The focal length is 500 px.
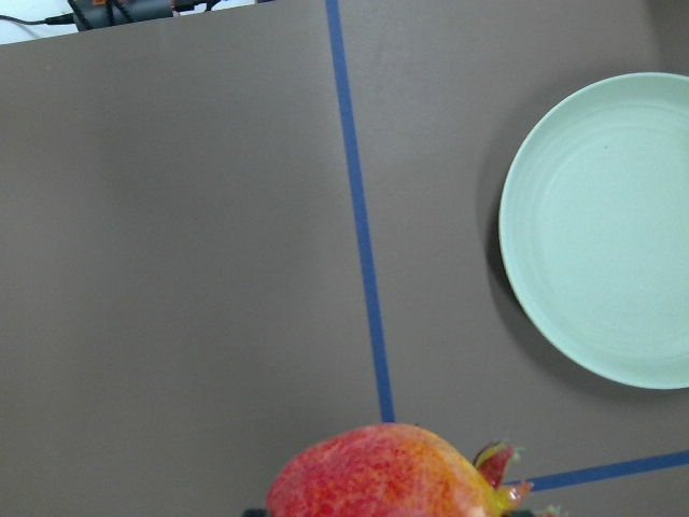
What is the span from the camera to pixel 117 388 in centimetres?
37.8

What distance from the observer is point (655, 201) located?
1.275 feet

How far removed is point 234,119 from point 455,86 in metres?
0.180

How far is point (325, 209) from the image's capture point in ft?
1.284

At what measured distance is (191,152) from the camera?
39.4 cm

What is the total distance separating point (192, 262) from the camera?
0.387 m

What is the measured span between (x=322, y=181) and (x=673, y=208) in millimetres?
276

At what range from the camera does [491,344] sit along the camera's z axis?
384 millimetres

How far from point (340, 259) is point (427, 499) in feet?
0.770

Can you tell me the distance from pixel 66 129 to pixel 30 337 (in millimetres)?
165

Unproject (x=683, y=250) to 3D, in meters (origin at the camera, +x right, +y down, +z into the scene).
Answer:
(0.263, -0.005, 0.385)

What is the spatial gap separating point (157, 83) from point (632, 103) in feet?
1.237

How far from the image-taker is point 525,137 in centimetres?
39.7

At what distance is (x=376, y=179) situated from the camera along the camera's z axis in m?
0.394

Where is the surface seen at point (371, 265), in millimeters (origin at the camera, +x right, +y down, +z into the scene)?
(21, 7, 388)

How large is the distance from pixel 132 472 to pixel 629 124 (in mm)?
468

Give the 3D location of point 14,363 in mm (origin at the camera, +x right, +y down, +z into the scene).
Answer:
(-253, 82, 379)

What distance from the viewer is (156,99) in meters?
0.398
